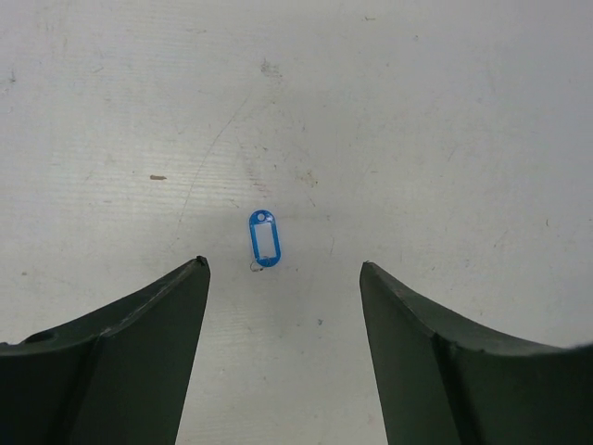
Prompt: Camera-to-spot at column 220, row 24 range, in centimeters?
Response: 29.6 cm

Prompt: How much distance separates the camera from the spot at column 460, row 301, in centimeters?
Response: 35.3 cm

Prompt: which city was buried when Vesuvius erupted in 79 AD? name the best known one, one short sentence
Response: Pompeii was buried by the eruption.

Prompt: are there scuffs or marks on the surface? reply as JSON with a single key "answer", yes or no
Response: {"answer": "yes"}

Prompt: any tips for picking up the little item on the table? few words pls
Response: Grip gently by its long sides.

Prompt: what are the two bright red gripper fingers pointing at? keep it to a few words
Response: The fingers are black, not red.

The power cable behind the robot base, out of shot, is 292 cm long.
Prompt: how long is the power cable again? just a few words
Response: 292 cm

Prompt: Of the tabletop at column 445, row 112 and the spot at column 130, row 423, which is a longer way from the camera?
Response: The tabletop at column 445, row 112

